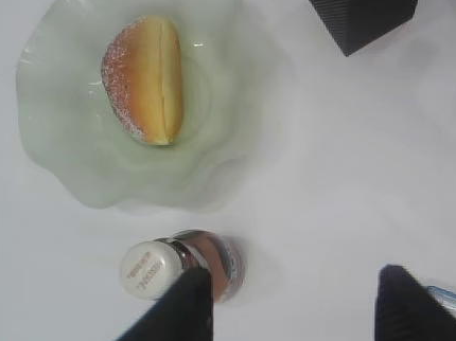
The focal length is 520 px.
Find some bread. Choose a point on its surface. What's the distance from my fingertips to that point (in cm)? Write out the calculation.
Where the fingertips would meet: at (294, 304), depth ≈ 12.0 cm
Bread: at (142, 59), depth ≈ 42.8 cm
Ahead = object depth - fingertip depth = 42.8 - 12.0 = 30.8 cm
Right of the fingertips ≈ -11.8 cm
Down from the fingertips ≈ -11.9 cm
Total distance = sqrt(ahead^2 + right^2 + down^2) = sqrt(30.8^2 + (-11.8)^2 + (-11.9)^2) = 35.1 cm
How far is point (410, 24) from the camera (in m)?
0.471
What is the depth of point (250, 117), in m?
0.455
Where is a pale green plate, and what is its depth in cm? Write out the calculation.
Location: (72, 131)
Opposite edges: (17, 86), (255, 80)
Size in pixels = sqrt((255 - 17)^2 + (86 - 80)^2) = 238 px
Physical size ≈ 20.0 cm
Depth = focal length * physical size / size in pixels = 520 * 20.0 / 238 = 43.7 cm
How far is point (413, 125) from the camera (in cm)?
45.3
